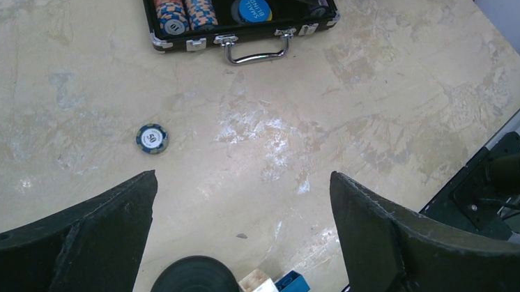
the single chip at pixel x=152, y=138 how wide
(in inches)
Roughly 1.6 inches.
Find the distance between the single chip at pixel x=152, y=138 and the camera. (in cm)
Roughly 39.2 centimeters.
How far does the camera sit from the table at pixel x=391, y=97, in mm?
Roughly 512 millimeters.
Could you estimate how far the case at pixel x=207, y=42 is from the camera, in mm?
Roughly 434 millimeters.
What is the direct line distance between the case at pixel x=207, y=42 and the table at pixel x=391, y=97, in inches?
Roughly 12.6 inches.
